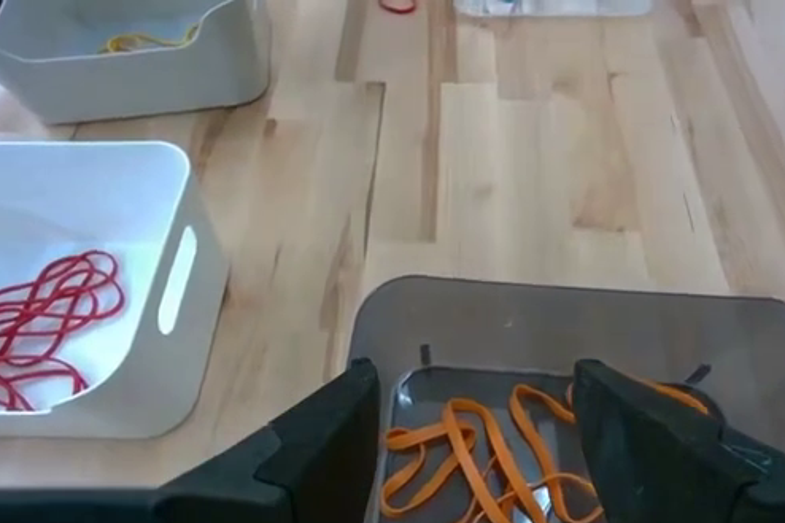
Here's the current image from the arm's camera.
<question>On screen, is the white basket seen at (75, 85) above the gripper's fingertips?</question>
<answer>Yes.</answer>
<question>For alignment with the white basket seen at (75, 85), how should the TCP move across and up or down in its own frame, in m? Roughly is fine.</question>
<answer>Left: 0.26 m and up: 0.07 m.</answer>
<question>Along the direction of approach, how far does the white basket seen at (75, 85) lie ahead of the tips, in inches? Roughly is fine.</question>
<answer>11 in.</answer>
